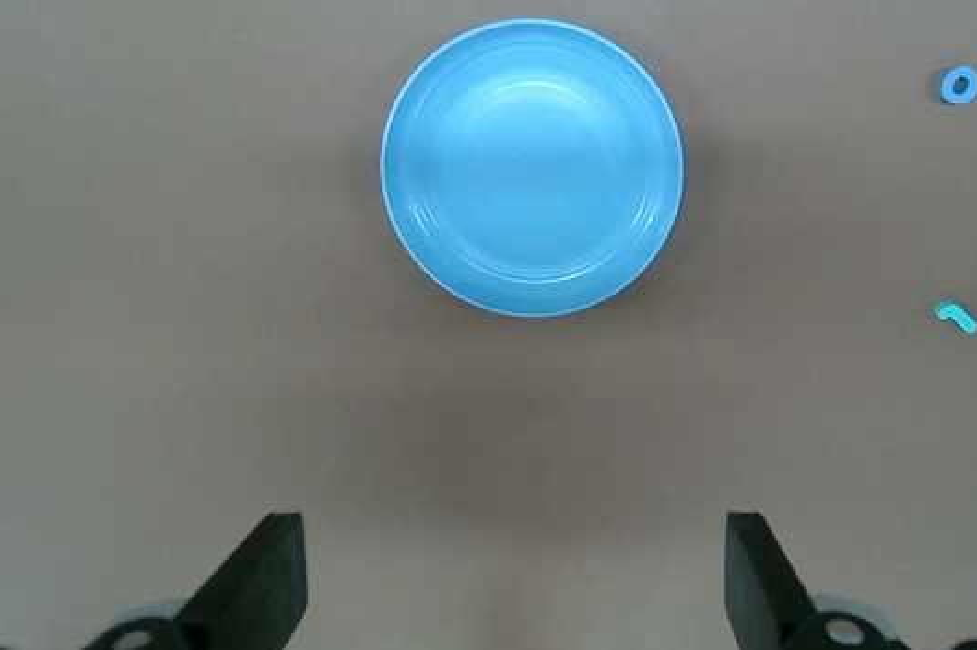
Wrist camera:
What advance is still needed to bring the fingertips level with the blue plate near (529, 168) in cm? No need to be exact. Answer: About 33 cm
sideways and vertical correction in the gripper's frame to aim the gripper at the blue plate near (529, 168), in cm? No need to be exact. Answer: Left: 1 cm, up: 9 cm
